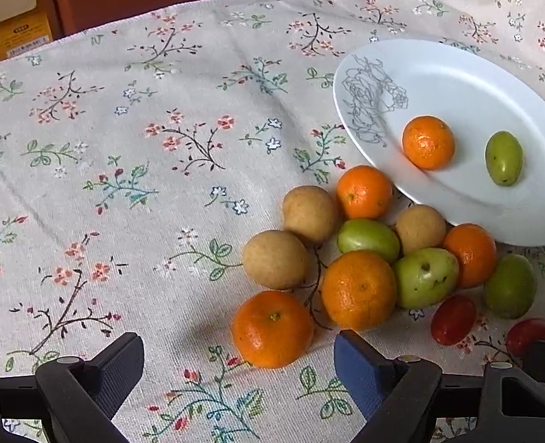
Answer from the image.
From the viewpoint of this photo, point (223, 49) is 30.8 cm away.
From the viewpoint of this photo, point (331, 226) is 20.3 cm away.
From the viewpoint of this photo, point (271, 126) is 25.7 cm away.
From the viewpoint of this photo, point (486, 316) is 19.7 cm away.
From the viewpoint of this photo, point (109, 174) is 23.1 cm away.
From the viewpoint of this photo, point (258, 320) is 16.4 cm away.
